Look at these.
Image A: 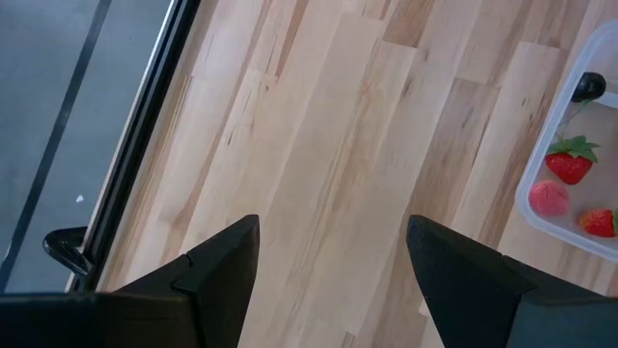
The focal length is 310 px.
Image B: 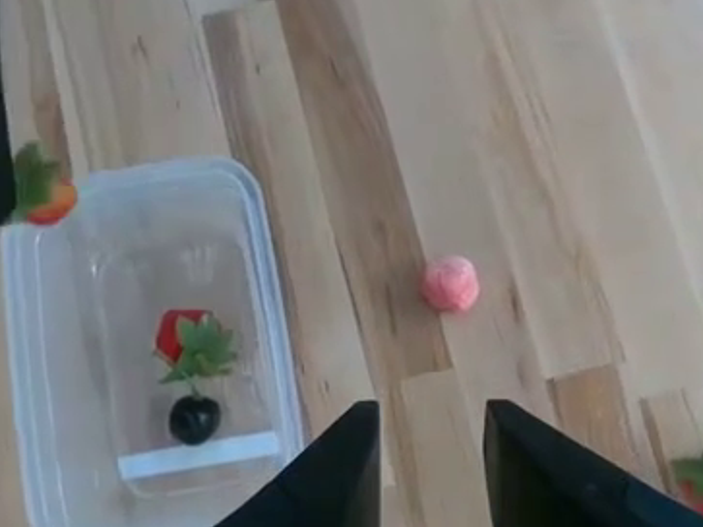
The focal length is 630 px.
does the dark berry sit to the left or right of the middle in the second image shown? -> left
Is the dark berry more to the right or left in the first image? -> right
